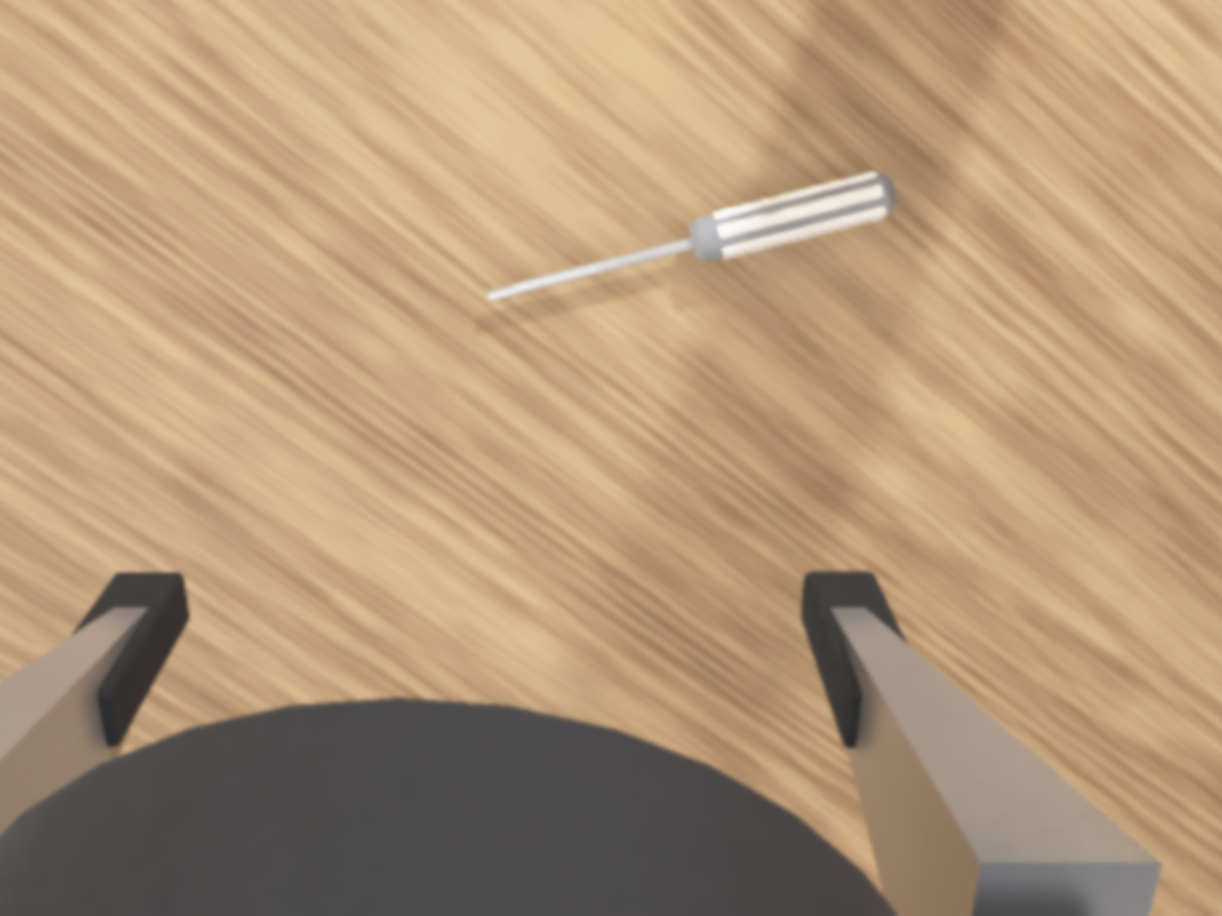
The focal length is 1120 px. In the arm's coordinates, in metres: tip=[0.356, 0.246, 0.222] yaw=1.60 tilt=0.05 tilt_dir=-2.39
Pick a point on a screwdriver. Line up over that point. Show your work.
Screwdriver: pixel (751, 226)
Where the gripper would land: (569, 191)
Error right in the picture ≈ 0.065 m
Error up in the picture ≈ -0.010 m
Picture right, in the arm's axes = (cos(yaw), sin(yaw)) = (cos(1.60), sin(1.60)) = (-0.029, 1.000)
Picture up, in the arm's axes = (-sin(yaw), cos(yaw)) = (-1.000, -0.029)
Move = error right · picture right + error up · picture up = 0.065 · (-0.029, 1.000) + (-0.010) · (-1.000, -0.029) = (0.008, 0.065) m
New position = tip + move = (0.356, 0.246) + (0.008, 0.065) = (0.364, 0.311) m
Length of the move = √(0.008² + 0.065²) = 0.065 m
Lined up before the move (within 0.02 m)? 0.065 ≥ 0.02, so no
